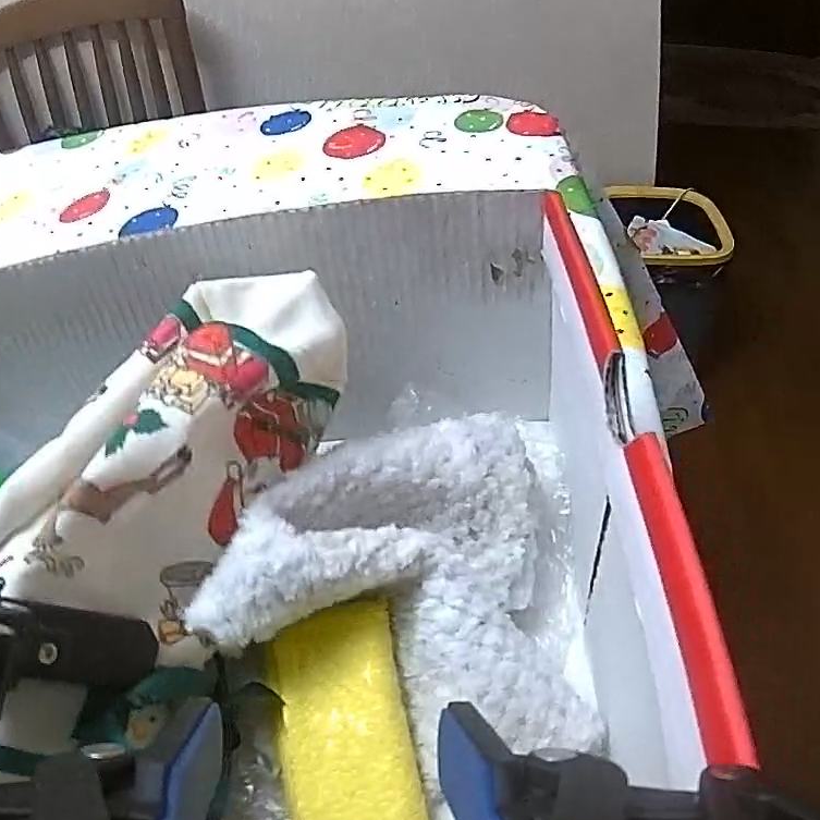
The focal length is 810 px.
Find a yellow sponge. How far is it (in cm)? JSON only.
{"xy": [356, 769], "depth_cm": 20.4}
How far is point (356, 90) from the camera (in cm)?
117.0
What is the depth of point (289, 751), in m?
0.212
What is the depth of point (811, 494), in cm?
113.5
